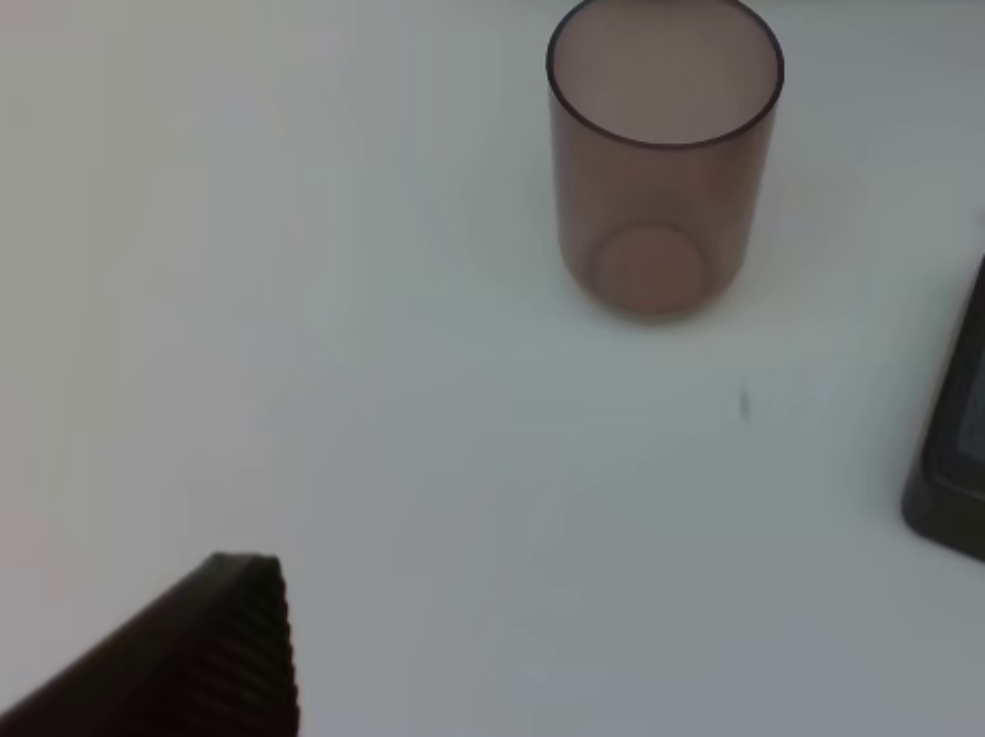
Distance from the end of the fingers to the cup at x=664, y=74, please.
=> The cup at x=664, y=74 is 305 millimetres away.
